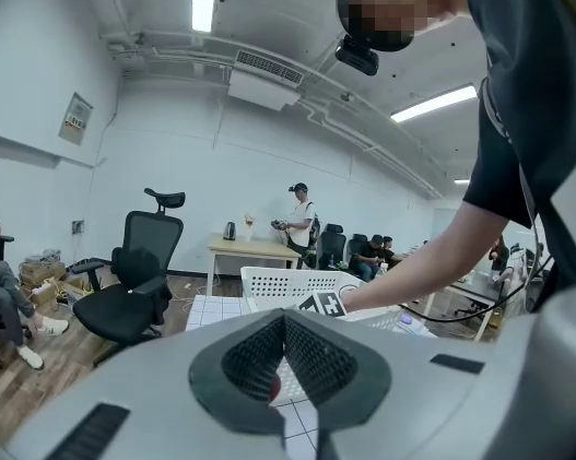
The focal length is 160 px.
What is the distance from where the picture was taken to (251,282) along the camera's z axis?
432mm

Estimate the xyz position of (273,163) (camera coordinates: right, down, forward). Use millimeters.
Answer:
(-229, -1097, 2581)

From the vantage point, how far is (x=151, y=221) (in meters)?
0.991

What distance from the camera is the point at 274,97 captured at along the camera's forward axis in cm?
196.1

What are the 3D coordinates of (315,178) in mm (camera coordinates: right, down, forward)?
(500, -933, 2900)

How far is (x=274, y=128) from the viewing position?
8.200ft

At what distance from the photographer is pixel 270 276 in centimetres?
45.0

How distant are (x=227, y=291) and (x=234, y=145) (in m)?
2.190

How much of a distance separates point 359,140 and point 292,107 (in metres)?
1.344

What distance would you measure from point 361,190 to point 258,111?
2.543 m

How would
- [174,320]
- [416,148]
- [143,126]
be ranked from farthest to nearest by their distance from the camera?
[416,148], [143,126], [174,320]

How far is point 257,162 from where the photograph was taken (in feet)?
8.130

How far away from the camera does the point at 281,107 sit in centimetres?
218.4

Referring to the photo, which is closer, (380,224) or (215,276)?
(215,276)

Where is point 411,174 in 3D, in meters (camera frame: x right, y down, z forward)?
(2.993, -1.331, 3.363)

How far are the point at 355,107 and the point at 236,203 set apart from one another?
8.798 feet

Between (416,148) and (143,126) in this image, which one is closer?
(143,126)

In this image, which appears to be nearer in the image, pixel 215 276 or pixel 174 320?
pixel 174 320

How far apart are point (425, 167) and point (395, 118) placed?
10.379 feet

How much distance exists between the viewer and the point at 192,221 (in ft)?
7.357

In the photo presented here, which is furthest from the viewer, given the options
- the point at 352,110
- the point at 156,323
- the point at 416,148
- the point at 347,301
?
the point at 416,148

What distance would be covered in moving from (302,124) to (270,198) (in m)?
1.506

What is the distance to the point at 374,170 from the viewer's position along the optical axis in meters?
3.456
